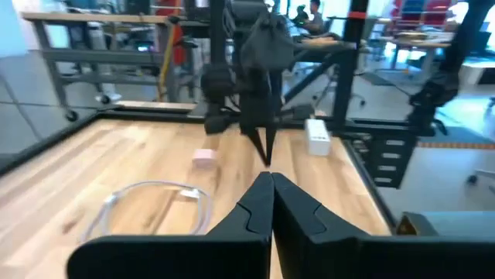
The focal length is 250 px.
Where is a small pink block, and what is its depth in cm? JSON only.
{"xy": [205, 155], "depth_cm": 54.0}
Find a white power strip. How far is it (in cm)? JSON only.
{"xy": [315, 128], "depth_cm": 64.3}
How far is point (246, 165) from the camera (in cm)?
56.2
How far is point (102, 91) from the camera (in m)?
3.307
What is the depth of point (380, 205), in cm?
44.0
